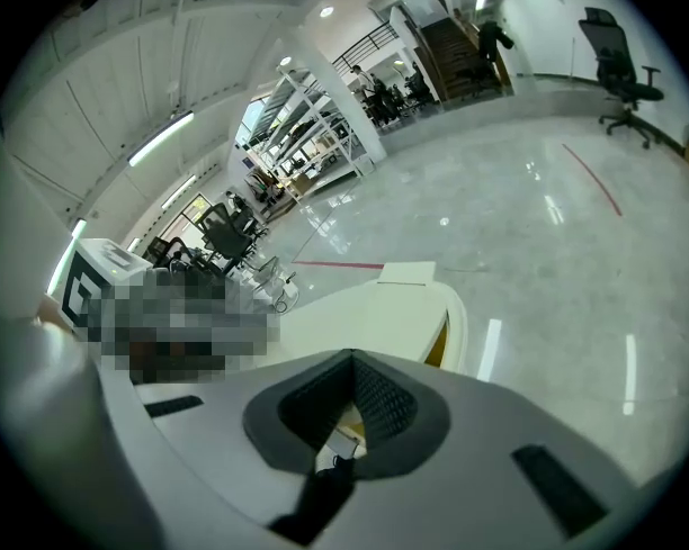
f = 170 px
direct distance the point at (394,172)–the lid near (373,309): 195 cm
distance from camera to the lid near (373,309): 28 cm
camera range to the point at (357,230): 136 cm
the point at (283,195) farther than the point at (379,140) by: 388 cm
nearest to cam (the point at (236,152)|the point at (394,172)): the point at (394,172)
